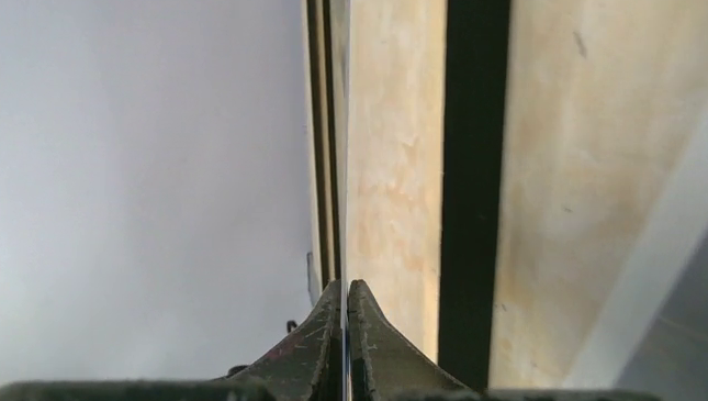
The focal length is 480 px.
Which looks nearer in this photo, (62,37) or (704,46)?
(704,46)

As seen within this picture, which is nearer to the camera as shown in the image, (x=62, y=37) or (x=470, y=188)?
(x=470, y=188)

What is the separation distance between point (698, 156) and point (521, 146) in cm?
5.8

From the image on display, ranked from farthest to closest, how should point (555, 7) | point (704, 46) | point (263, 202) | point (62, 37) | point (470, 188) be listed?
point (263, 202), point (62, 37), point (470, 188), point (555, 7), point (704, 46)

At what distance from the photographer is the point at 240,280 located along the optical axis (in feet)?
2.63

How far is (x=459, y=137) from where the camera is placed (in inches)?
5.73

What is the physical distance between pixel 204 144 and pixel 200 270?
0.693ft

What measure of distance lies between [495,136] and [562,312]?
2.20 inches

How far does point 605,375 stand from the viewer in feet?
0.35

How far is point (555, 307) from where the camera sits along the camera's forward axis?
0.408ft

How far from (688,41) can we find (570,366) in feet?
0.26

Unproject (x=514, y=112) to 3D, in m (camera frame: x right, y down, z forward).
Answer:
(0.047, -0.026, 0.140)

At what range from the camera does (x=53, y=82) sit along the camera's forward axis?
0.65 m

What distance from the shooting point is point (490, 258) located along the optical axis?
156mm

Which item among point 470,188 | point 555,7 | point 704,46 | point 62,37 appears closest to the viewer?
point 704,46

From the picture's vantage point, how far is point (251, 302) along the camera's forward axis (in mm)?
819

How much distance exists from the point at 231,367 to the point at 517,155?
2.709 ft

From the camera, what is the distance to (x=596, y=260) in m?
0.11

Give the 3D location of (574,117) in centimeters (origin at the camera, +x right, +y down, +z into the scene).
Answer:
(5.3, -2.0, 11.3)

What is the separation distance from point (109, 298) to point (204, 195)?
0.773 ft

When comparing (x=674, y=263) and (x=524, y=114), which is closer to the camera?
(x=674, y=263)

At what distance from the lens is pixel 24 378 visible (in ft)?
2.56

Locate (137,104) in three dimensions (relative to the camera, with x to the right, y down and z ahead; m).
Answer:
(-0.307, -0.135, 0.683)
